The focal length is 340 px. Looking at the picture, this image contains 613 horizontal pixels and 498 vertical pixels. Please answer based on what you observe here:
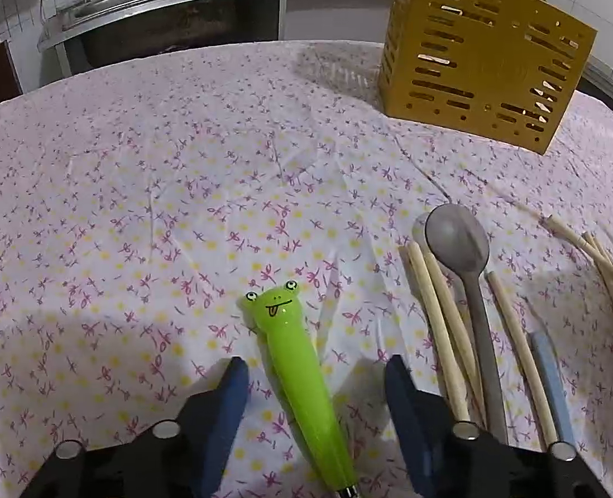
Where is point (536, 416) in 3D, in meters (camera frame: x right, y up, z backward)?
(0.099, -0.070, -0.111)

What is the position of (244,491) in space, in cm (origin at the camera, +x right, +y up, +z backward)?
(-2.1, -8.0, -9.4)

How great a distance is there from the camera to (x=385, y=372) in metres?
0.114

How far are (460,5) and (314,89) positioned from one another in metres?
0.134

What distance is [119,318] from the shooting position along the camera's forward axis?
0.129 m

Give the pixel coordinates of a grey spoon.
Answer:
(459, 248)

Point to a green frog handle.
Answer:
(298, 360)

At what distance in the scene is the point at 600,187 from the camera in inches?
9.01

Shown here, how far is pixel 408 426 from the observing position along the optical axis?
0.084m

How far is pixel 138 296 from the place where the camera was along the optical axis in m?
0.136

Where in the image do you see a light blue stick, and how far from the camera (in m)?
[546, 377], 0.119 m

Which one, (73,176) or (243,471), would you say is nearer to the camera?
(243,471)

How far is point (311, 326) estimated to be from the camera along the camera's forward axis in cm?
13.4

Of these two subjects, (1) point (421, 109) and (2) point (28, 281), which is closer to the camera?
(2) point (28, 281)

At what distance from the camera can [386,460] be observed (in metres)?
0.103

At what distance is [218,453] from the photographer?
76 mm

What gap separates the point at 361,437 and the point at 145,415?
79mm

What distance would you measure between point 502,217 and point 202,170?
0.586 ft

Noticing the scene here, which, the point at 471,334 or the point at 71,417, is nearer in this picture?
the point at 71,417

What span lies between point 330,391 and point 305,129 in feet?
0.542
